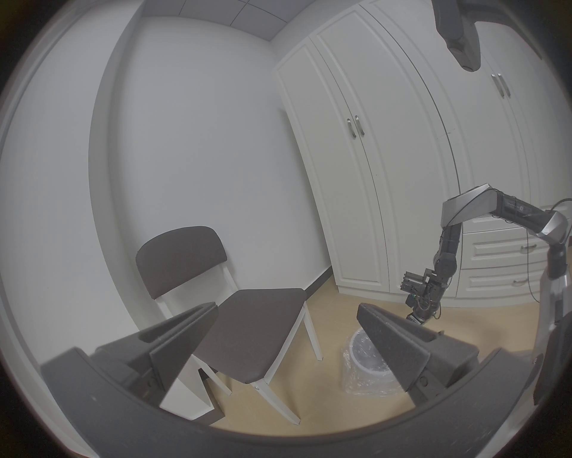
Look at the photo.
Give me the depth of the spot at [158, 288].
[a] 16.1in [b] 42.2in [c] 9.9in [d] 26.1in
[a] 16.1in

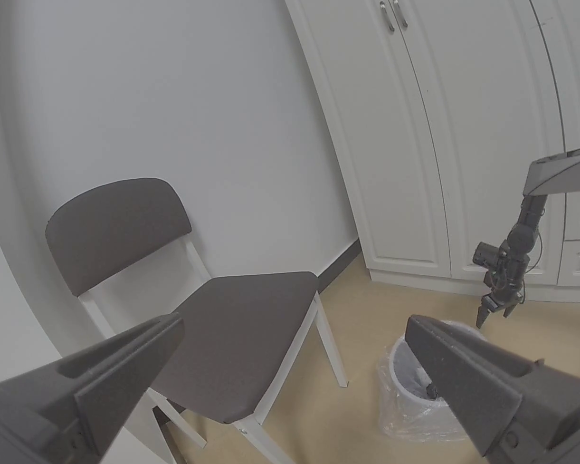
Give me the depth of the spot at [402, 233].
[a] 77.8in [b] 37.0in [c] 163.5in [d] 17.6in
[b] 37.0in

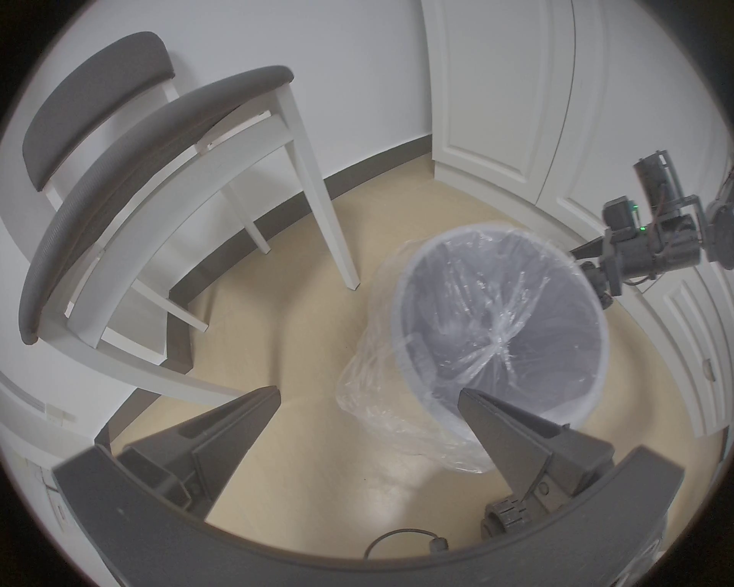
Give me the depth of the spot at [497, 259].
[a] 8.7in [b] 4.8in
[a] 8.7in

